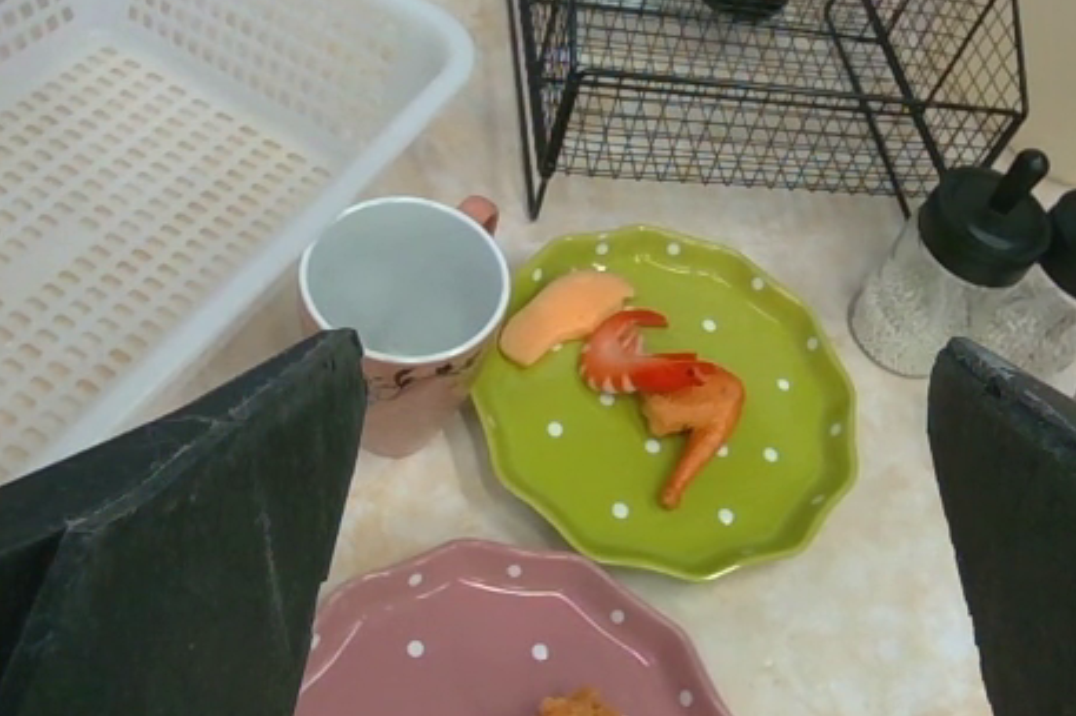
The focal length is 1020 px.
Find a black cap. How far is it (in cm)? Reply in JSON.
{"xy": [982, 224], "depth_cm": 49.3}
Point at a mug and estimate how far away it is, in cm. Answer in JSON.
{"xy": [408, 264], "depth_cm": 44.3}
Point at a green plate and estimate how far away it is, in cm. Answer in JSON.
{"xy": [580, 465], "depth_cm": 47.3}
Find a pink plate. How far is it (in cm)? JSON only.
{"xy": [469, 632], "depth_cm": 41.2}
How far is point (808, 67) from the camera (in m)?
0.712
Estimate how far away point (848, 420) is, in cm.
51.1
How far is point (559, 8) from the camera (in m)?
0.553
